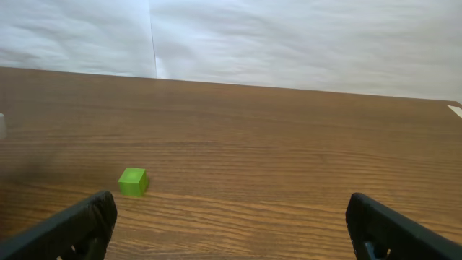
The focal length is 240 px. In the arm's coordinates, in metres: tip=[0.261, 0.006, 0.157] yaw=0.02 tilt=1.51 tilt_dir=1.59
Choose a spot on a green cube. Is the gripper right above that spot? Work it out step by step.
Green cube: pixel (133, 178)
Going straight down, the gripper lands: below the picture
Gap right in the picture: about -0.121 m
Gap up in the picture: about 0.158 m
Picture right, in the arm's axes = (cos(yaw), sin(yaw)) = (cos(0.02), sin(0.02)) = (1.000, 0.020)
Picture up, in the arm's axes = (-sin(yaw), cos(yaw)) = (-0.020, 1.000)
Move = gap right * picture right + gap up * picture up = -0.121 * (1.000, 0.020) + 0.158 * (-0.020, 1.000) = (-0.124, 0.156) m
Target = tip + move = (0.261, 0.006) + (-0.124, 0.156) = (0.137, 0.162) m
Length of the move = sqrt((-0.124)^2 + 0.156^2) = 0.199 m
Lined up (within 0.02 m)? 0.199 >= 0.02, so no
